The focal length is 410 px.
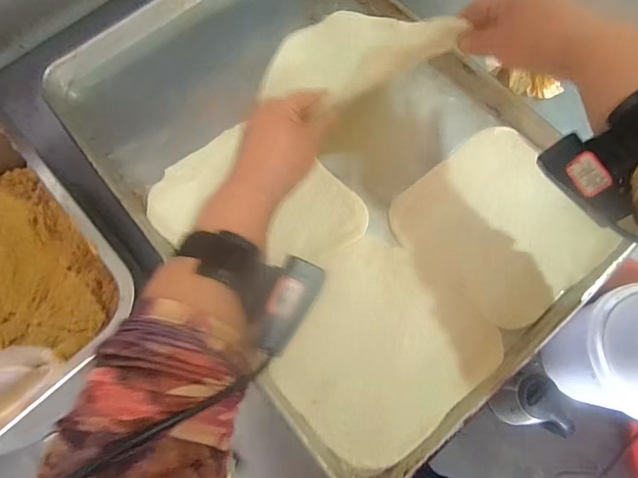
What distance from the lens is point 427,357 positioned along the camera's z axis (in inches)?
15.13

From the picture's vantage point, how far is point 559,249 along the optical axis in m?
0.40

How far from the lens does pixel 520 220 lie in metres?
0.41

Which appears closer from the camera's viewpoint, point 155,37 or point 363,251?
point 363,251

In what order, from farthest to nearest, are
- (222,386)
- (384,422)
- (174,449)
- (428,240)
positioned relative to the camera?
(428,240)
(384,422)
(222,386)
(174,449)

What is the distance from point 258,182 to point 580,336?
1.02 meters

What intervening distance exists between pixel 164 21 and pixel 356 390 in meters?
0.53

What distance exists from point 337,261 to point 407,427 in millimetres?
170

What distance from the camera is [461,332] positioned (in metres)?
0.38

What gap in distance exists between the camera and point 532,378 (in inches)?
37.78

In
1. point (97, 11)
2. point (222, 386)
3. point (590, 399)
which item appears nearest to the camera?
point (222, 386)

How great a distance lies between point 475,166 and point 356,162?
135 millimetres

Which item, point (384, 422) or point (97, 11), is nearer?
point (384, 422)

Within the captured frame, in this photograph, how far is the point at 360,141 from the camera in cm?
47.2

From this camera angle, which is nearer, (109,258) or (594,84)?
(594,84)

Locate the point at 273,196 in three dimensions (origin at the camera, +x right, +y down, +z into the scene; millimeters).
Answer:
(-34, -33, 320)

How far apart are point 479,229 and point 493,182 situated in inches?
2.29

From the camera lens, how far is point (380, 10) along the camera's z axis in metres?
0.52

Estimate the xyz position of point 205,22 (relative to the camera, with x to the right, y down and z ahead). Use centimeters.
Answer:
(-15.3, -29.8, 57.2)

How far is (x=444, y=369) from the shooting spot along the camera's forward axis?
0.38 metres

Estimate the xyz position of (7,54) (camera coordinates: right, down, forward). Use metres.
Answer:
(-0.512, -0.307, 0.726)

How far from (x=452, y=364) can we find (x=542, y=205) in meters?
0.20

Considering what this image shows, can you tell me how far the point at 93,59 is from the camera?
0.54 meters
